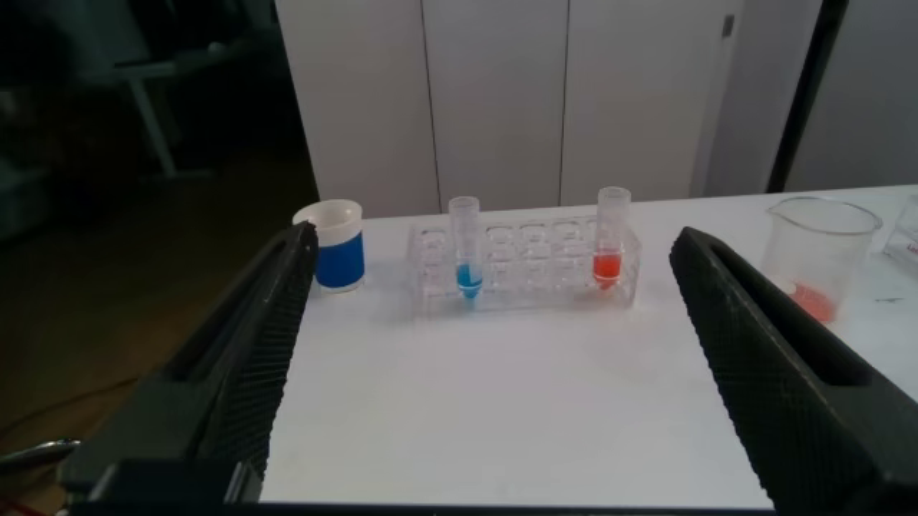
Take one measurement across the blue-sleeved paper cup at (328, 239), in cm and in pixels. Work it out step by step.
Real size ≈ 10.8 cm
Endpoints: (326, 201), (331, 291)
Size in the image = √((331 − 326)² + (291 − 201)²) = 90 px
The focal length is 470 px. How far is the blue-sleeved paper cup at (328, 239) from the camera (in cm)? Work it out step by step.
Distance from the camera = focal length × real size ÷ size in the image = 470 × 10.8 ÷ 90 = 56.4 cm
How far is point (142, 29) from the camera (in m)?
3.002
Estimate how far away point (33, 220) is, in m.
2.612
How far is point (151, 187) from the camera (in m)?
3.014
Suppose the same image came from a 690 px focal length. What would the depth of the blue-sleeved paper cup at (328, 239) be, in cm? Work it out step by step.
Distance from the camera = focal length × real size ÷ size in the image = 690 × 10.8 ÷ 90 = 82.8 cm
